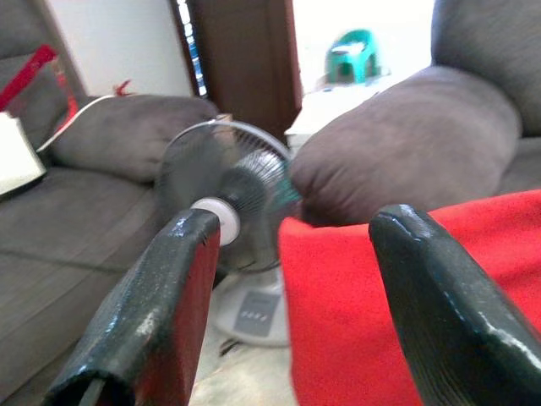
- Depth check: is the surface at x=390, y=267 in front of the surface at x=483, y=144 from the camera's point of view?
- yep
- The surface at x=170, y=179: how much farther than the surface at x=435, y=268?
- 62.3 centimetres
- How far is the surface at x=348, y=159 located from the surface at x=483, y=144?
- 24.5 centimetres
- Distance from camera to the surface at x=424, y=242: does it exceed 20 centimetres?
- nope
- does the surface at x=348, y=159 exceed 20 centimetres in distance from the camera
- yep
- The surface at x=435, y=268 from the surface at x=424, y=242, distance?
- 0.8 centimetres
- How far away does the surface at x=19, y=343 sit from the point where this was shot?
- 58.2 centimetres
